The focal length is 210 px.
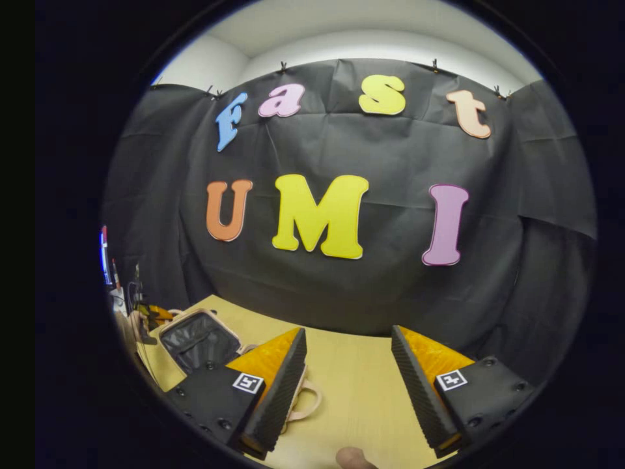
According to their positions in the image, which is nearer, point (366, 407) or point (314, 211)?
point (366, 407)

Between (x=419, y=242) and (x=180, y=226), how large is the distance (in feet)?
4.12

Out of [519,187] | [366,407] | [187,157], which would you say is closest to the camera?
[366,407]

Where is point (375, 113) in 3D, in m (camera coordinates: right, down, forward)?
(0.216, -0.536, 0.668)

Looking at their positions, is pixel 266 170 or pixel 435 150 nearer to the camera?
pixel 435 150

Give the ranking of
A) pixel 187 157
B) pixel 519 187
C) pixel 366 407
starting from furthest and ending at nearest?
pixel 187 157 > pixel 519 187 > pixel 366 407

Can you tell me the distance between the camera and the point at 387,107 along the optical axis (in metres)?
0.65

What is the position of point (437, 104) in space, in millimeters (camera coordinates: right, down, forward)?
(455, -611, 589)

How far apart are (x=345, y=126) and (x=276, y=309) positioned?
905 mm

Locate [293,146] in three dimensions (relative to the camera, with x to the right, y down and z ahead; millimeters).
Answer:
(-84, -396, 778)

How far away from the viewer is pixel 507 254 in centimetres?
56.7

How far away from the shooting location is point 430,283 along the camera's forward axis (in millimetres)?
674

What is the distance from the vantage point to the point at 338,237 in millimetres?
757

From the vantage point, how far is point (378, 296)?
29.15 inches

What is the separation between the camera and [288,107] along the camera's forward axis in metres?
0.77

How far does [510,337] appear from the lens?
53.4cm

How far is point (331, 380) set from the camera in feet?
1.68

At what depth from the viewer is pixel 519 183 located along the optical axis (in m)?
0.53

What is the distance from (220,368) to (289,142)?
2.833ft

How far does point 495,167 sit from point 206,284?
1.51 m

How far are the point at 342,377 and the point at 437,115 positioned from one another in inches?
44.00

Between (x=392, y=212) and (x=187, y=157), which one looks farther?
(x=187, y=157)

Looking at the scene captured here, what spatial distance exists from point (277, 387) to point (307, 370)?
0.64 meters
